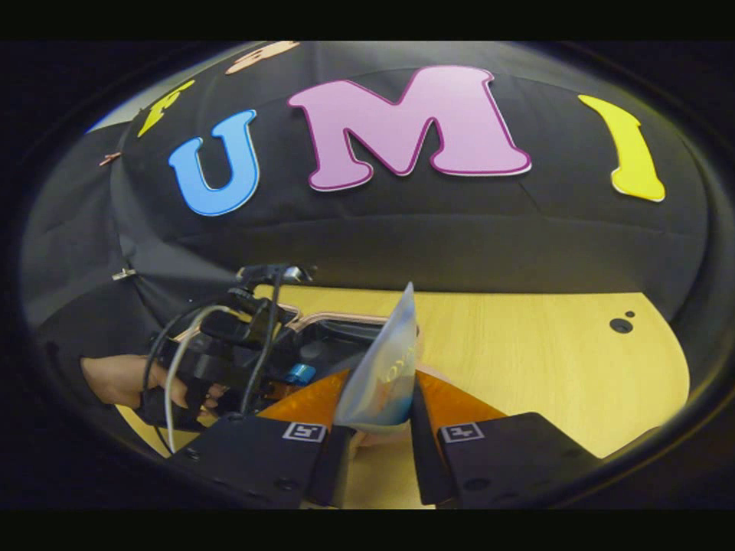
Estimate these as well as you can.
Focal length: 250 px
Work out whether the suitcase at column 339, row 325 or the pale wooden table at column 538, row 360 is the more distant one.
suitcase
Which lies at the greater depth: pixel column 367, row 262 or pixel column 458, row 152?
pixel column 367, row 262
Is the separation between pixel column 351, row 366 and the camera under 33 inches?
Yep.
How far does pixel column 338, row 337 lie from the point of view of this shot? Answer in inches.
17.0
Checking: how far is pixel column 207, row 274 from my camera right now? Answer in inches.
27.0
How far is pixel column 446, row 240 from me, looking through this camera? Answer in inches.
16.7
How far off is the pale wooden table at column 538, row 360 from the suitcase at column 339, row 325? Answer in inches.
13.7
